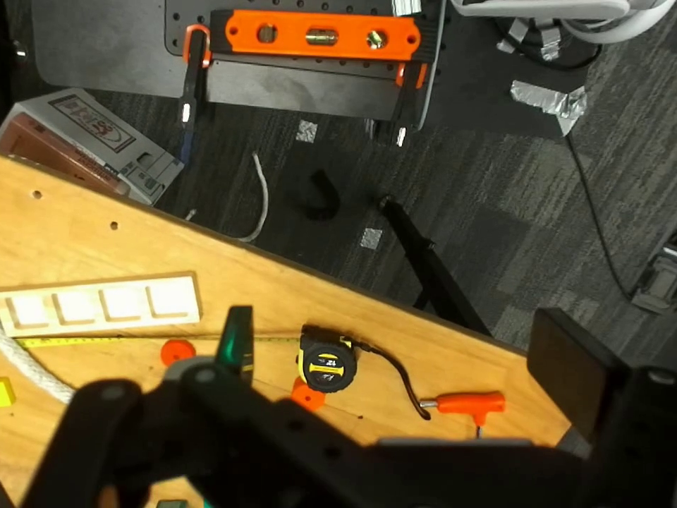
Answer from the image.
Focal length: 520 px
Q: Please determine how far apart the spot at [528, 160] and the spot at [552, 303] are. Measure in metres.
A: Around 0.45 meters.
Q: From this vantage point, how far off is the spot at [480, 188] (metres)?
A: 1.47 meters.
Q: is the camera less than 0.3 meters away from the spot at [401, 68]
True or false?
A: false
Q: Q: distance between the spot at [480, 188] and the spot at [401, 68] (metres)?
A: Around 0.98 meters, point to point.
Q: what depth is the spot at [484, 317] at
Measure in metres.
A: I'd estimate 1.62 meters.
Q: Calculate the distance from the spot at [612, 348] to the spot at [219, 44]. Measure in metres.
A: 1.58 meters or so.
